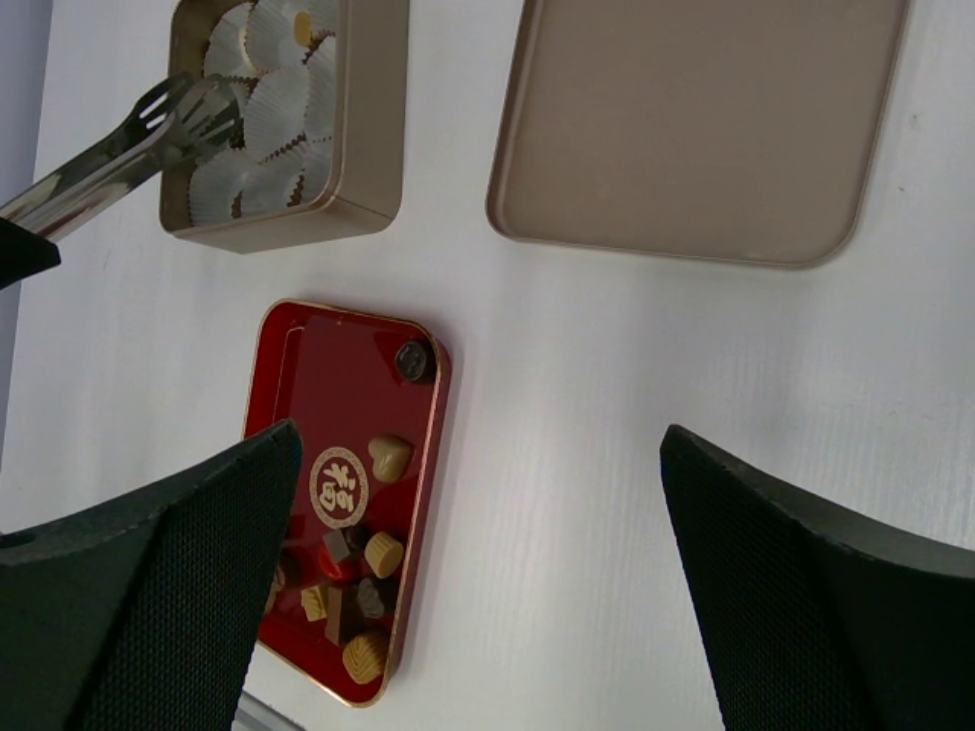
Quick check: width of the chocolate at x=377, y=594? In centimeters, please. 2.4 cm
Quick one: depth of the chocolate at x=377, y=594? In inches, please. 14.0 in
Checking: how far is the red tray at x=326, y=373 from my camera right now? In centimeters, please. 41.3 cm
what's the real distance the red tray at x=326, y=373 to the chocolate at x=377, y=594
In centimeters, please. 15.0 cm
